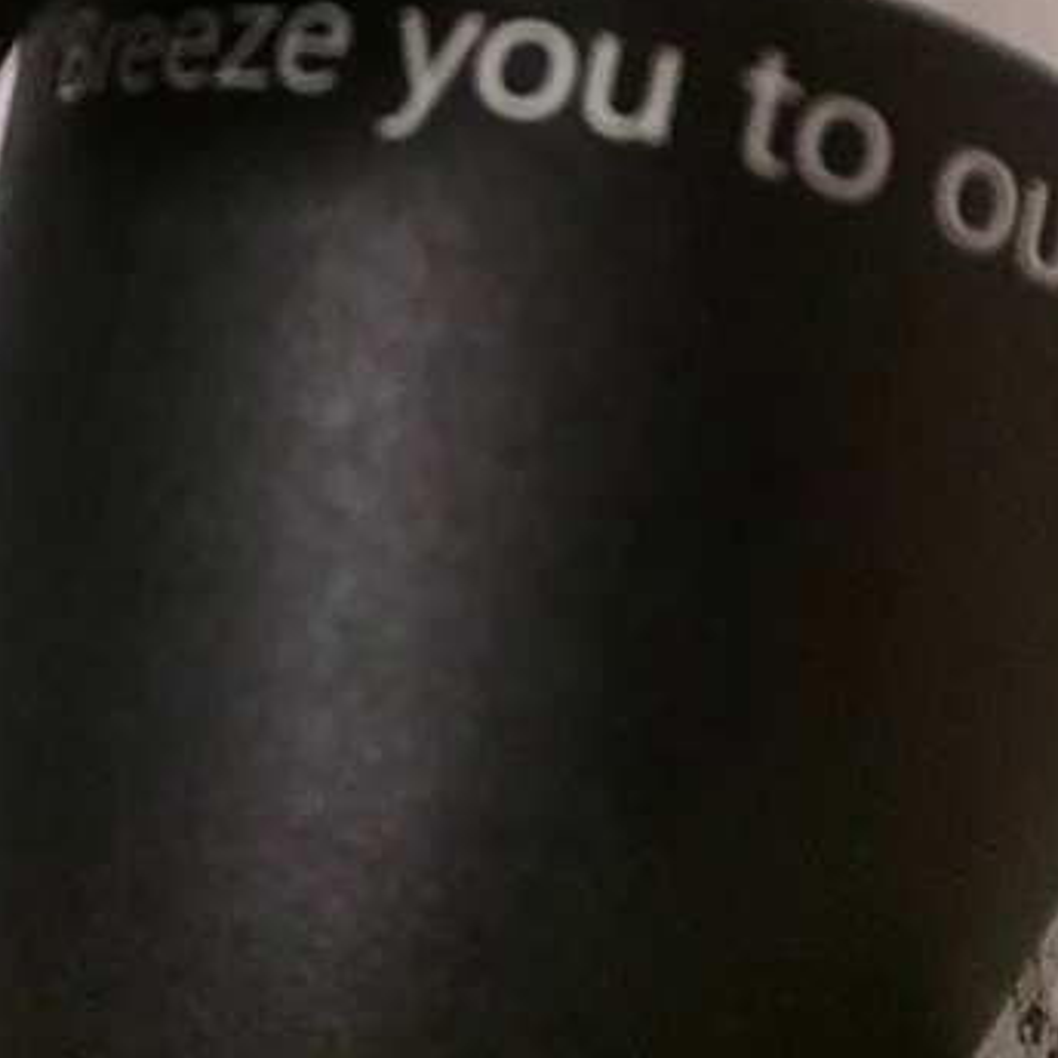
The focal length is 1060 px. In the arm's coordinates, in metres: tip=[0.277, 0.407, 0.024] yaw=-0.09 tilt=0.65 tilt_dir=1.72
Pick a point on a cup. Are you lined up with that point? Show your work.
Cup: pixel (641, 226)
Spot straight below the gripper: (411, 964)
Offset right in the picture ≈ 0.020 m
Offset up in the picture ≈ 0.052 m
Picture right, in the arm's axes = (cos(yaw), sin(yaw)) = (cos(-0.09), sin(-0.09)) = (0.996, -0.090)
Picture up, in the arm's axes = (-sin(yaw), cos(yaw)) = (0.090, 0.996)
Move = offset right × picture right + offset up × picture up = 0.020 × (0.996, -0.090) + 0.052 × (0.090, 0.996) = (0.025, 0.050) m
Target = tip + move = (0.277, 0.407) + (0.025, 0.050) = (0.302, 0.457) m
Distance to move = √(0.025² + 0.050²) = 0.056 m
Lined up (within 0.02 m)? 0.056 ≥ 0.02, so no
